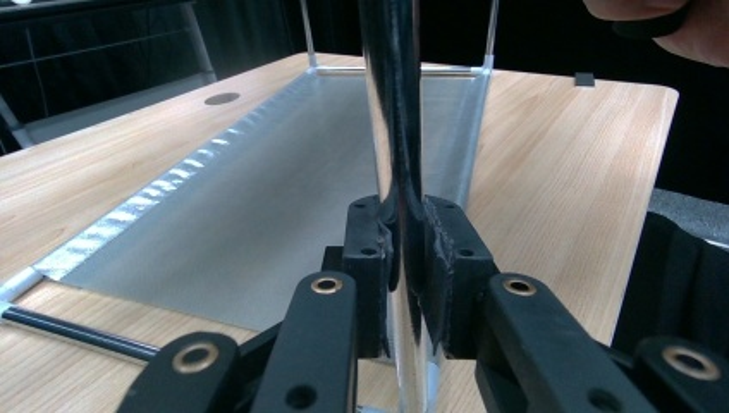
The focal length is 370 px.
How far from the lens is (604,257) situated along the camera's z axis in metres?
0.219

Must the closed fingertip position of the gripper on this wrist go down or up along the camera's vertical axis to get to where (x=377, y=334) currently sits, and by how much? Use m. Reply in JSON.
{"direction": "down", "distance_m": 0.020}

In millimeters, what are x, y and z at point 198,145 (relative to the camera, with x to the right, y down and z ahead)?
(-184, -68, 410)

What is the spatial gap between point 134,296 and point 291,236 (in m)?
0.102

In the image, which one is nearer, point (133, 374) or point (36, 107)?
point (133, 374)

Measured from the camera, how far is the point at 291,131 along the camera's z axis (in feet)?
1.360

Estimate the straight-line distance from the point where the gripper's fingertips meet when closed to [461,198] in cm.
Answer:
17.8

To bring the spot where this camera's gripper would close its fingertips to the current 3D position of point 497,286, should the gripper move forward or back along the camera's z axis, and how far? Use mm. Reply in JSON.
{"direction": "back", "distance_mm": 42}

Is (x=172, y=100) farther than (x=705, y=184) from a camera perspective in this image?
No

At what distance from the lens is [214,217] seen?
0.951 feet

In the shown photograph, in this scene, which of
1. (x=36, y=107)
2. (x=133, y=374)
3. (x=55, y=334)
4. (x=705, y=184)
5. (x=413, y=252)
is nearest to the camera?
(x=413, y=252)

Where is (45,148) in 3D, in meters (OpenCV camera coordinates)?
(-0.383, -0.070, 0.443)

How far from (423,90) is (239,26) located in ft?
6.365

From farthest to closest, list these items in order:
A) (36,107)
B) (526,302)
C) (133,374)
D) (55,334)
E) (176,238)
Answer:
1. (36,107)
2. (176,238)
3. (55,334)
4. (133,374)
5. (526,302)

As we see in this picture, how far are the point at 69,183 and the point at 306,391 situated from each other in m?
0.424

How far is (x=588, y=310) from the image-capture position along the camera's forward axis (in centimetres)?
19.0

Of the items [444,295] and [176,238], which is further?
[176,238]

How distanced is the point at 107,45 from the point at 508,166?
5.948 ft

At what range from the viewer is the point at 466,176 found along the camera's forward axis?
306 mm

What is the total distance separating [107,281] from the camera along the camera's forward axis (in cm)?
24.1

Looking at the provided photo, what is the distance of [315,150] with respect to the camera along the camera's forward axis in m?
0.371

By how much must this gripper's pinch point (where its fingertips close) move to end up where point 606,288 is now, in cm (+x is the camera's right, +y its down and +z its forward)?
(12.0, 3.6, 8.7)

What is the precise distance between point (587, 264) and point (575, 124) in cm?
20.3

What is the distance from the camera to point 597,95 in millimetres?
422

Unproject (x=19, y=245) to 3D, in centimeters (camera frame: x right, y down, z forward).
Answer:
(-26.5, 2.9, 28.4)

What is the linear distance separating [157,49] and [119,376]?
71.53 inches

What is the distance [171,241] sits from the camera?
27.1 cm
